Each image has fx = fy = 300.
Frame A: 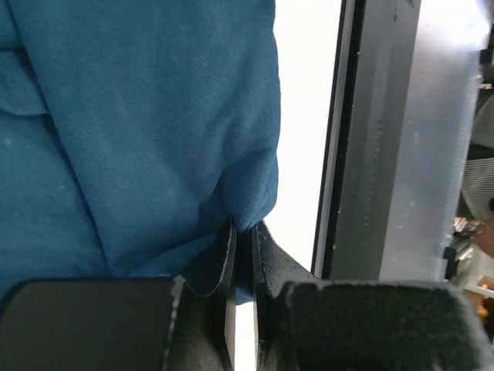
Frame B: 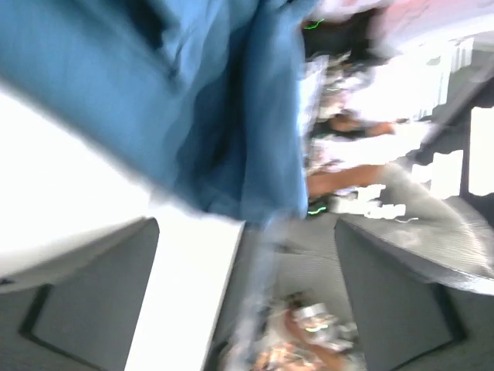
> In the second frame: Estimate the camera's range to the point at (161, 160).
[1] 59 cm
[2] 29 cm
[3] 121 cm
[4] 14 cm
4
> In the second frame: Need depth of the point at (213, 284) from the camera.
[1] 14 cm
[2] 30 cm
2
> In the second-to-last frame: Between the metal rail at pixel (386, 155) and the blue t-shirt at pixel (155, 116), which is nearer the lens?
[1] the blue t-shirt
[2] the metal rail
1
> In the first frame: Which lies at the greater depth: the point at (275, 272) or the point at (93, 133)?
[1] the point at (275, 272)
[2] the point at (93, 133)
2
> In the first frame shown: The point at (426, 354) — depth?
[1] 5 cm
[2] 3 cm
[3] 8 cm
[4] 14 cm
2
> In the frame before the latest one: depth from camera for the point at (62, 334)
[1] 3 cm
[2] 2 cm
1
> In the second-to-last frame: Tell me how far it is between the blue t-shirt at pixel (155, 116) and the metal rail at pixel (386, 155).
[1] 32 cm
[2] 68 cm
1
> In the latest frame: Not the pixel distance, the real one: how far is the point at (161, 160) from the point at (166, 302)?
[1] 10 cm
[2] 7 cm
1
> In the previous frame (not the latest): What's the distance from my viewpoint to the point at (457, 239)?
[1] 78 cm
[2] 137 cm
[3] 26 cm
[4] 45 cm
1
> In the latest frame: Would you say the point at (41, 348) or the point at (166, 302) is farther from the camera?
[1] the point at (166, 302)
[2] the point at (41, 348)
1
